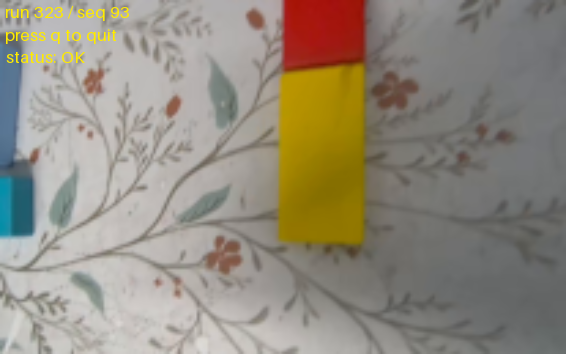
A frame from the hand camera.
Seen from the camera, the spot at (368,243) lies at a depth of 15.1 centimetres.
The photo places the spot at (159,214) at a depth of 16.4 centimetres.
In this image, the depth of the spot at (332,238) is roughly 13.8 centimetres.
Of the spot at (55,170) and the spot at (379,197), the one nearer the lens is the spot at (379,197).
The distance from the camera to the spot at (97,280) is 16.5 centimetres.
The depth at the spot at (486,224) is 14.6 centimetres.
